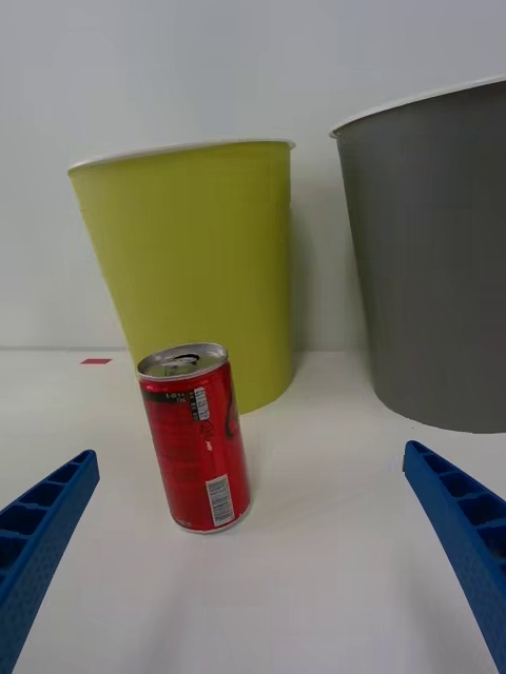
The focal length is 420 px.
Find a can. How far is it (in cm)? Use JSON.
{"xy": [190, 405], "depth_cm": 21.4}
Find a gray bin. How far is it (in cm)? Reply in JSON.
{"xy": [427, 202], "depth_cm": 25.9}
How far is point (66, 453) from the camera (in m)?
0.355
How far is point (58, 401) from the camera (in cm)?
46.5
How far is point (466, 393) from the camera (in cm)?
29.9
